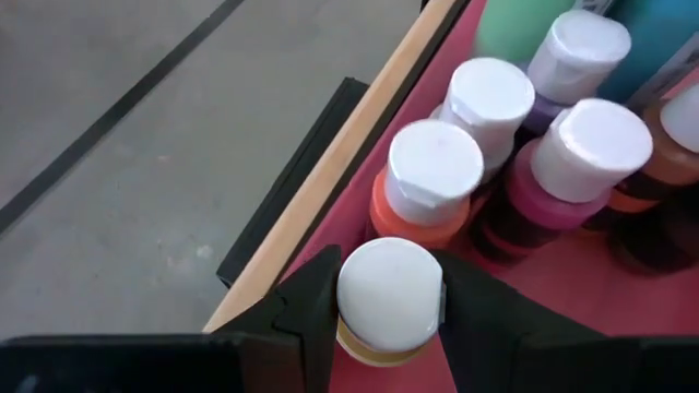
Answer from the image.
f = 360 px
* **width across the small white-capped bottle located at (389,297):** 2.4 centimetres
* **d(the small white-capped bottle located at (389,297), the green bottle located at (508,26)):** 13.9 centimetres
